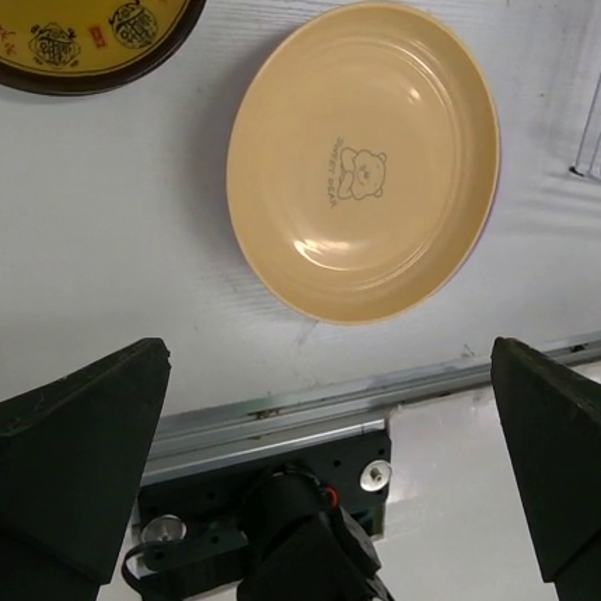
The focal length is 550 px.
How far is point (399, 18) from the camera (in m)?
0.326
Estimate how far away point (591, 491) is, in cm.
9.0
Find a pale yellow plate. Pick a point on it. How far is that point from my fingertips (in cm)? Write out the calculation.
Where the fingertips would meet: at (325, 350), depth ≈ 14.9 cm
Pale yellow plate: at (366, 150), depth ≈ 36.6 cm
Forward = object depth - fingertip depth = 36.6 - 14.9 = 21.7 cm
Right of the fingertips ≈ 1.9 cm
Down from the fingertips ≈ -11.0 cm
Straight-line distance = √(forward² + right² + down²) = √(21.7² + 1.9² + (-11.0)²) = 24.4 cm
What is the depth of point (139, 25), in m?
0.279
